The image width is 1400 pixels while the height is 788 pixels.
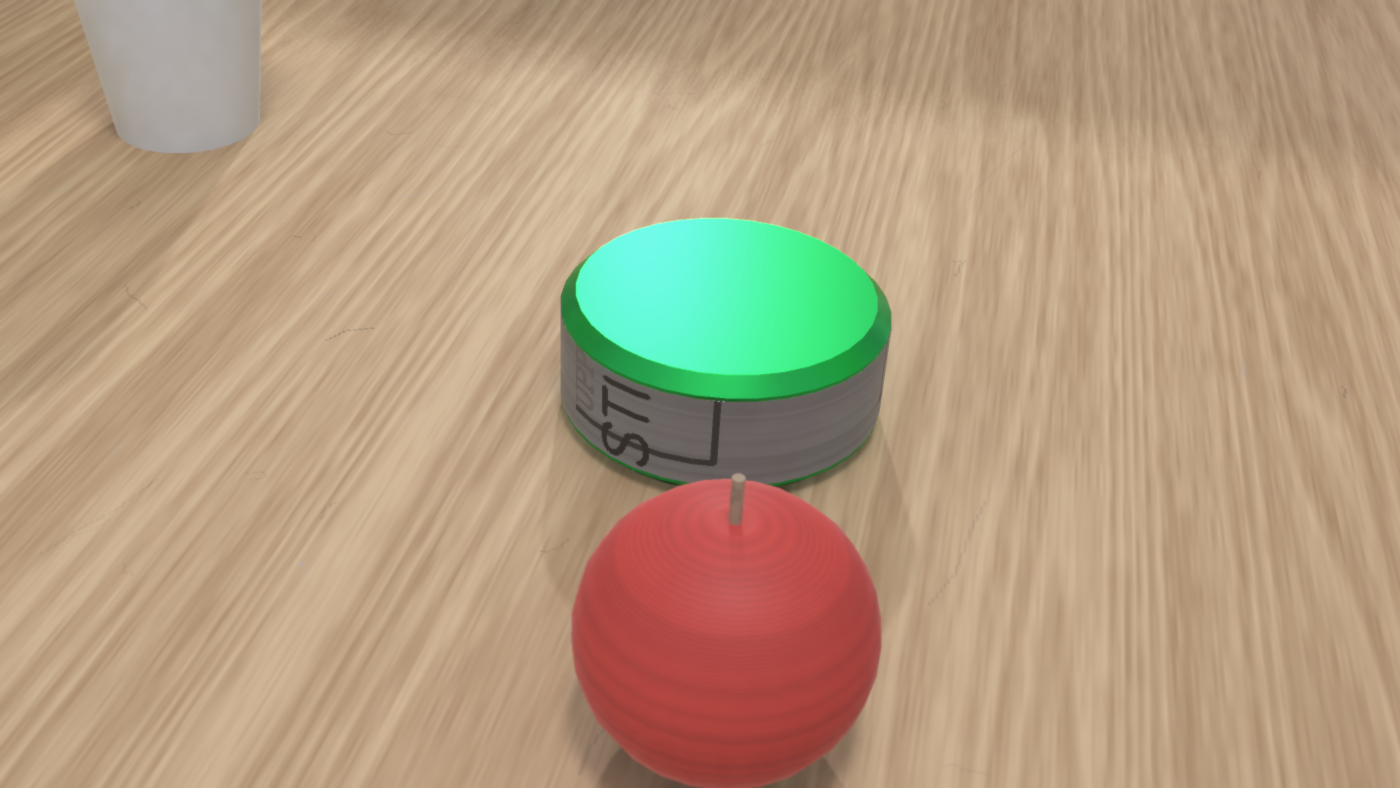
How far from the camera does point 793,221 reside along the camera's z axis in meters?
0.499

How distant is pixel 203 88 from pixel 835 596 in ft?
1.059

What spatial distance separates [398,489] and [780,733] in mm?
138

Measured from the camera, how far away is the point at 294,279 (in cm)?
45.4

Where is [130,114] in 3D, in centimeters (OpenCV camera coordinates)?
(-18.9, -9.3, 51.0)

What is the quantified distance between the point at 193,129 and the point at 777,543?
0.316 m

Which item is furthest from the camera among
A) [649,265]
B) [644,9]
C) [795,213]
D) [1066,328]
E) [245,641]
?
[644,9]

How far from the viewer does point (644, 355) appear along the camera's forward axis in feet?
1.201

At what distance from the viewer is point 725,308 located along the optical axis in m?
0.385

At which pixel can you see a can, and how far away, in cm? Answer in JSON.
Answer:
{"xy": [723, 352], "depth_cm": 36.9}

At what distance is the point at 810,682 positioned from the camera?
274 millimetres

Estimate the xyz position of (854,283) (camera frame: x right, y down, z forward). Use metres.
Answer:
(0.040, -0.029, 0.399)

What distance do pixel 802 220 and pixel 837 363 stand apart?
0.139m

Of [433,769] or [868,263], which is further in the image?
[868,263]

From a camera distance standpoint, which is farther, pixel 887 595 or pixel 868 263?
pixel 868 263

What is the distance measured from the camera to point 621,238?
16.23 inches

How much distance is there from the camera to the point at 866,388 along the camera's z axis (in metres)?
0.381

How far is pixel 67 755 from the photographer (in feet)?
0.992
